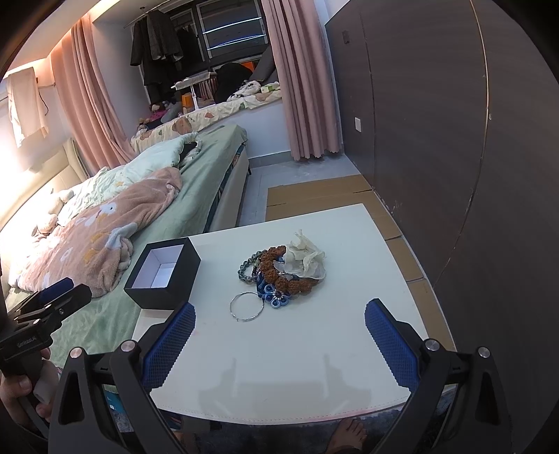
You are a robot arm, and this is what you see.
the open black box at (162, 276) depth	382 mm
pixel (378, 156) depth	1051 mm
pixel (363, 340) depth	228 mm
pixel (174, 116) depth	1904 mm
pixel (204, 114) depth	1533 mm
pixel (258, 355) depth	244 mm
